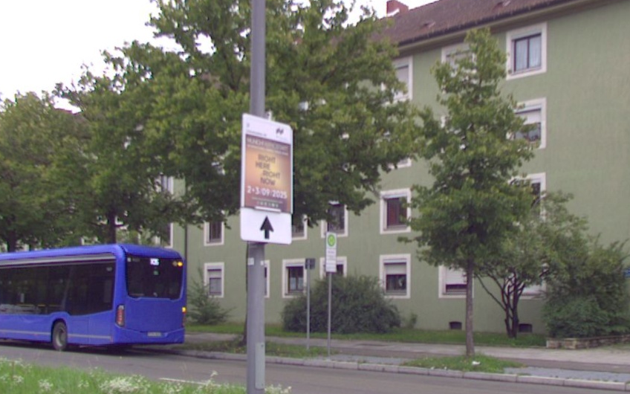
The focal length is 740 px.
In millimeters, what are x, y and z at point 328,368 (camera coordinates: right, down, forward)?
(356, 4435, 19350)

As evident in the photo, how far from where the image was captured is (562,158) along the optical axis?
28.9 metres

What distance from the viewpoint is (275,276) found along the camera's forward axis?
38557 millimetres

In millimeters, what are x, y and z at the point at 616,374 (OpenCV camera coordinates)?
(6764, 3835, 16148)

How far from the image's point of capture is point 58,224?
1321 inches

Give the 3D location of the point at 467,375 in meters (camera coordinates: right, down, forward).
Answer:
(3.50, 3.95, 16.53)

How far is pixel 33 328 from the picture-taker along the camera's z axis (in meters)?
24.8

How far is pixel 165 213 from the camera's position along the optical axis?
1118 inches

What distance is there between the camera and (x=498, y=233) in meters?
18.1

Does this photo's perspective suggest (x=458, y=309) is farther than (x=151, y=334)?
Yes

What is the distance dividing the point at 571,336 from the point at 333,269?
7.64 meters

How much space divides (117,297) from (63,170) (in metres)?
7.57

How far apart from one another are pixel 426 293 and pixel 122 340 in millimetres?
15097

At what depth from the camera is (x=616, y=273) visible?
2541 centimetres

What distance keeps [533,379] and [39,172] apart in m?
19.6

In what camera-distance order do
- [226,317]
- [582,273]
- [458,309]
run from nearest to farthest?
1. [582,273]
2. [458,309]
3. [226,317]

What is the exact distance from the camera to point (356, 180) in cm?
2133

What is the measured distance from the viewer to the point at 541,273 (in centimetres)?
2307

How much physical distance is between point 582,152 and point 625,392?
1592cm

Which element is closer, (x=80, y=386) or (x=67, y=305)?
(x=80, y=386)

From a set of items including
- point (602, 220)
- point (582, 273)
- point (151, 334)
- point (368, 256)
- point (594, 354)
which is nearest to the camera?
point (594, 354)

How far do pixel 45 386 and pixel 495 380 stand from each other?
35.2ft

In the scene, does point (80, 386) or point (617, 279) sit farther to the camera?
point (617, 279)
